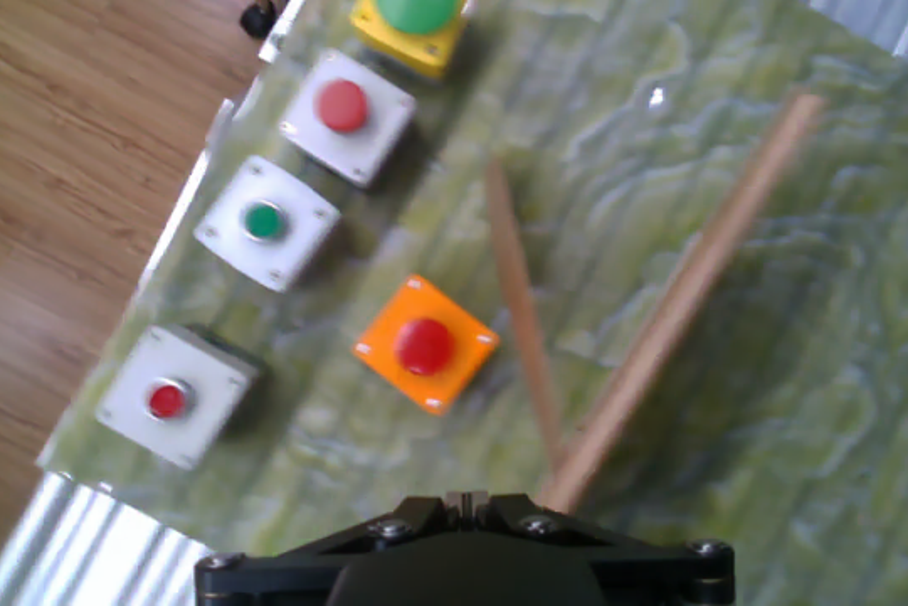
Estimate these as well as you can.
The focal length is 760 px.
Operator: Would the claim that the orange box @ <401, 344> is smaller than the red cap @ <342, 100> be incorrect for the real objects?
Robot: Yes.
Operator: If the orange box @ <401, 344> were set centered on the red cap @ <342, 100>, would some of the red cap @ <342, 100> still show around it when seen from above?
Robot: No.
